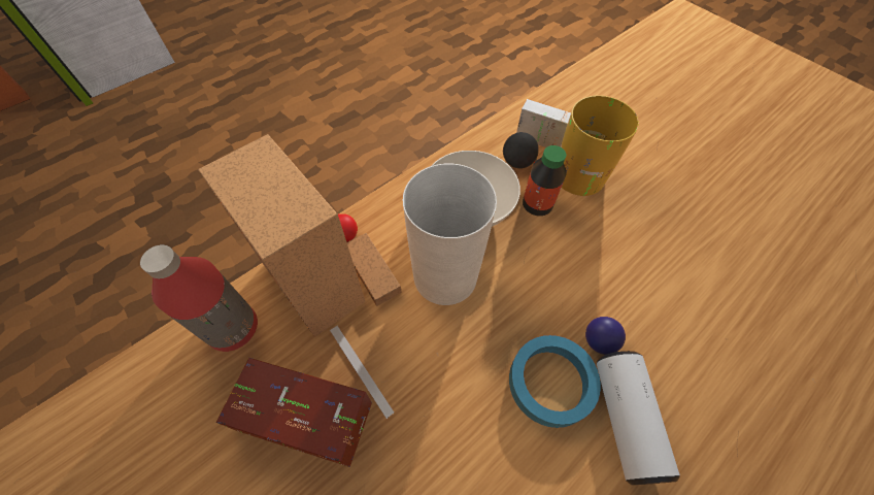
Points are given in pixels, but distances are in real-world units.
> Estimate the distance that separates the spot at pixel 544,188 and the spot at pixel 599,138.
156 mm
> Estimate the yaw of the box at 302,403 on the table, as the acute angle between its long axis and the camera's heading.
75°
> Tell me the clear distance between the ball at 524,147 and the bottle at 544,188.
35 mm
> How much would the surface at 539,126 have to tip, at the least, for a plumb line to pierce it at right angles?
90°
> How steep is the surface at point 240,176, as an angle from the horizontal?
0°
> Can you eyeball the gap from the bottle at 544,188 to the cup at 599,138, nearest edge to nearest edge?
25 mm
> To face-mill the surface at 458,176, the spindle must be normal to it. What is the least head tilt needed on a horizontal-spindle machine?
1°
